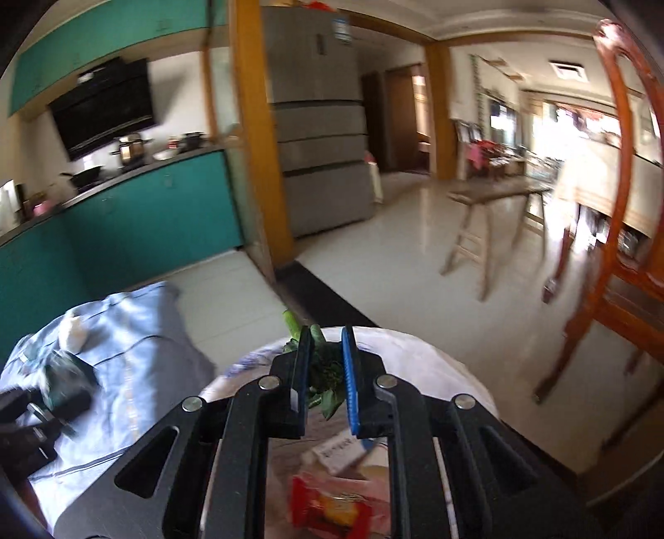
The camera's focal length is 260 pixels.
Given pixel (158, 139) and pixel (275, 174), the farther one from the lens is pixel (158, 139).
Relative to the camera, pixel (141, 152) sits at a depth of 1.3 m.
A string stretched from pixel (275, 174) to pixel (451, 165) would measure 3.3 m.
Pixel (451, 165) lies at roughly 3.5 m from the camera.
